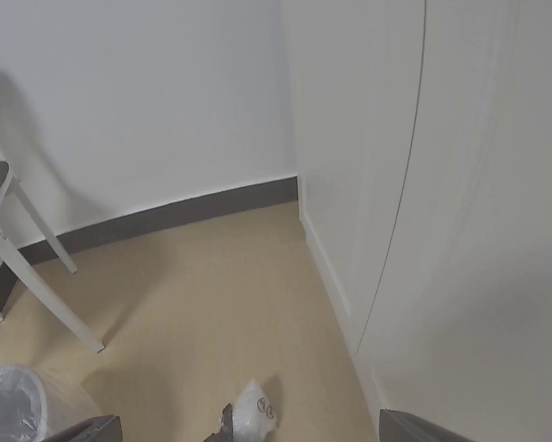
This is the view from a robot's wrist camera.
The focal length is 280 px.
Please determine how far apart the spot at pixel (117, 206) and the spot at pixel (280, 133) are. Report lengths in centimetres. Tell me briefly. From the spot at pixel (117, 206) to the spot at pixel (280, 133) it is 56.0 centimetres.
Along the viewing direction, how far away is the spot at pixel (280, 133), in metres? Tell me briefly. The spot at pixel (280, 133) sits 0.823 metres from the camera.
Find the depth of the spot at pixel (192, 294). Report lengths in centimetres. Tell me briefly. From the viewpoint of this photo, the spot at pixel (192, 294) is 68.4 centimetres away.
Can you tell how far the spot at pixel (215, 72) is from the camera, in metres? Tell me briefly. The estimated depth of the spot at pixel (215, 72) from the camera is 0.688 metres.
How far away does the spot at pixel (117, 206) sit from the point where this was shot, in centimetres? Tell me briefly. The spot at pixel (117, 206) lies at roughly 83.8 centimetres from the camera.
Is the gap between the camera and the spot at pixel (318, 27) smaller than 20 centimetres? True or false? False
